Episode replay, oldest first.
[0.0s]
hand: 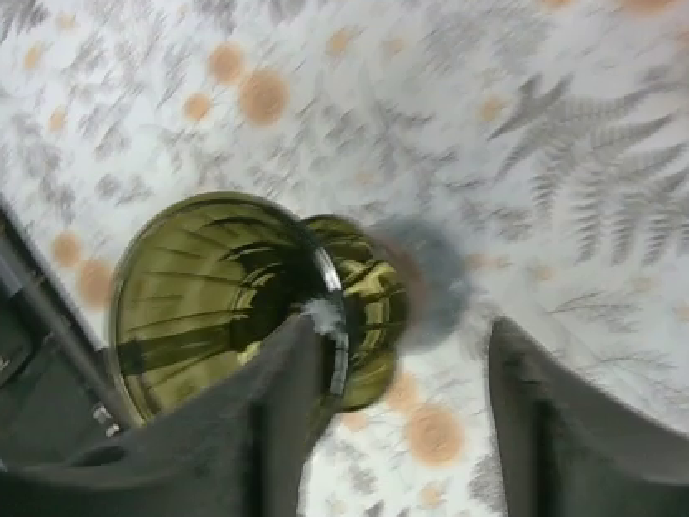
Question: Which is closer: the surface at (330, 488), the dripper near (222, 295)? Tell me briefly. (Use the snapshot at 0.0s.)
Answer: The dripper near (222, 295).

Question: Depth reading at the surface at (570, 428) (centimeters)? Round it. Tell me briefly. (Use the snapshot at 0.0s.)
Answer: 8 centimeters from the camera.

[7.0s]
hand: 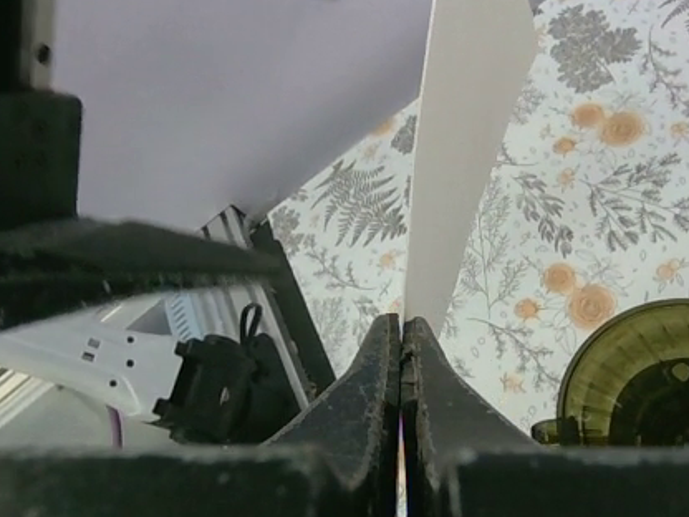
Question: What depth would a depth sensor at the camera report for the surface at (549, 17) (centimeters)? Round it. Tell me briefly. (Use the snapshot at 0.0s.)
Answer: 39 centimeters from the camera.

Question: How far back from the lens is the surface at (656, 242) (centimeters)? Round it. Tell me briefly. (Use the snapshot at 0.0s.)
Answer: 37 centimeters or so.

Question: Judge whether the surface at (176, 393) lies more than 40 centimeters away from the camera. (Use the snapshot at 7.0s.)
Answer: Yes.

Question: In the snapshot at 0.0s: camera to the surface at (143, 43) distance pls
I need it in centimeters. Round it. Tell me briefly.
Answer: Depth: 51 centimeters.

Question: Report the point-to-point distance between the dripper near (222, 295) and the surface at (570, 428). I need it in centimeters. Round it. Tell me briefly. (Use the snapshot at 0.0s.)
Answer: roughly 23 centimeters

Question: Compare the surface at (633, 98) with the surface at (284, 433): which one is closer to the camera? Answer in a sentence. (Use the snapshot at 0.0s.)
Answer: The surface at (284, 433) is closer.

